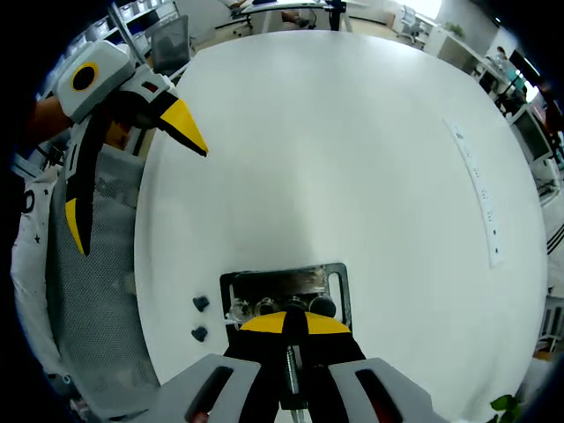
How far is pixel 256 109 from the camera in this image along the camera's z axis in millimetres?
252

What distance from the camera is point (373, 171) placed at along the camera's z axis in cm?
22.0

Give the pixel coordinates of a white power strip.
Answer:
(478,187)

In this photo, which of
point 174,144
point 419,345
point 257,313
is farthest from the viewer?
point 174,144

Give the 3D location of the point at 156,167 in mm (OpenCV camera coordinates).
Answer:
(-220, -93, 239)

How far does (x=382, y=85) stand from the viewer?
0.864ft

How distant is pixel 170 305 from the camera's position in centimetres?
19.1

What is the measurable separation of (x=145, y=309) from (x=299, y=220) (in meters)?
0.26

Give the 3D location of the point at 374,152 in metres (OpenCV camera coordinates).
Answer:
(0.116, -0.099, 0.226)

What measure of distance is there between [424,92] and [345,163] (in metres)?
0.33

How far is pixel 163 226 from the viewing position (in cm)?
21.5

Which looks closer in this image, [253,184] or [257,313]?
[257,313]

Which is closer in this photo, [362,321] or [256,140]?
[362,321]

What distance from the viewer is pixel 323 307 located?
0.13 meters

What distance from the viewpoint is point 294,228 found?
8.16 inches

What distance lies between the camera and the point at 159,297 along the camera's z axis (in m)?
0.19

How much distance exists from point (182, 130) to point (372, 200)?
0.21 metres

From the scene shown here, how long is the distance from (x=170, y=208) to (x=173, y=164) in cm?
7.4
